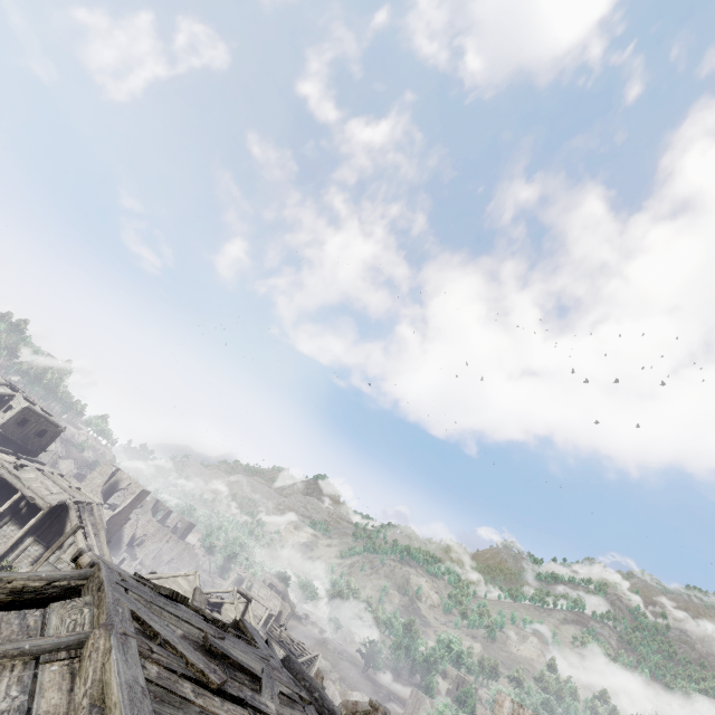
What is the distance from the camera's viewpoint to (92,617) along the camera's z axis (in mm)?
5273

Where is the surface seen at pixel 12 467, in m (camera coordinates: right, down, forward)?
(-26.95, 8.60, 27.95)

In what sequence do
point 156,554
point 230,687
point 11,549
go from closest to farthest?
point 230,687 → point 11,549 → point 156,554

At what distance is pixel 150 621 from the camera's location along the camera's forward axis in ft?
18.6

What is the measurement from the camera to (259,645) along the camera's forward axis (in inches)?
356

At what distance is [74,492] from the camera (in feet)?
106

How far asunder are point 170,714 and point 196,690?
2.74 ft

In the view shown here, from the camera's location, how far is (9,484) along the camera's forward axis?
27438mm

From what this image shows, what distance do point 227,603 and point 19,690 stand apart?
4890cm

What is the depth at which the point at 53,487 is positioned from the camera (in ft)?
96.8

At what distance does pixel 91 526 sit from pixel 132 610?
113 ft

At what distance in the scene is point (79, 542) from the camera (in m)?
28.9

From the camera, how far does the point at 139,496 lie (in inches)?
1965

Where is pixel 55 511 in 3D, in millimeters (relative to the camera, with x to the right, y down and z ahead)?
(-24778, 12595, 29312)

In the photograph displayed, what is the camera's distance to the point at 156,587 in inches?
298

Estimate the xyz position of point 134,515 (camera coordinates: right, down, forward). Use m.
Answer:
(-44.23, 31.37, 70.94)

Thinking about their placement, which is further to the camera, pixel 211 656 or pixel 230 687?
pixel 211 656

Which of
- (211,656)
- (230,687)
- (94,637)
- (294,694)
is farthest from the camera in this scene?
(294,694)

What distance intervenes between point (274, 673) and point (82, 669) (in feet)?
15.6

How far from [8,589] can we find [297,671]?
782 cm

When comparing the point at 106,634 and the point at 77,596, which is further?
the point at 77,596

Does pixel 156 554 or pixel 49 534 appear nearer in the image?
pixel 49 534

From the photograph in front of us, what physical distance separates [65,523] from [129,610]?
32.5 meters
